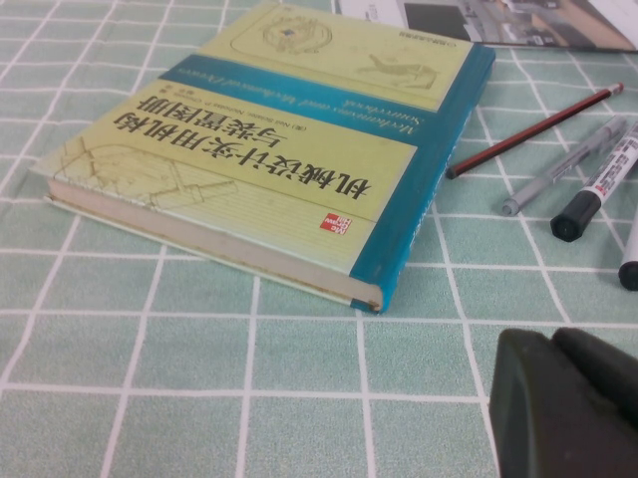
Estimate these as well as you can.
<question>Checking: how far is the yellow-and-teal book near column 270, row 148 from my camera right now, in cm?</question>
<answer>About 33.6cm.</answer>
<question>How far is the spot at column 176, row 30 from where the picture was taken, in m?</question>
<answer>Looks like 0.500m.</answer>
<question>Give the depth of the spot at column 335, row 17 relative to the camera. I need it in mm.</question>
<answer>Depth: 473mm.</answer>
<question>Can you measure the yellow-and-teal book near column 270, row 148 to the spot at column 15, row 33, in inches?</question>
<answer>Best guess: 11.6in.</answer>
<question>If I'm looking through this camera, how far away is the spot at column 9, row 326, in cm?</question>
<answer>I'd say 27.2cm.</answer>
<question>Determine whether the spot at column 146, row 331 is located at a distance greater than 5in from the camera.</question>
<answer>yes</answer>
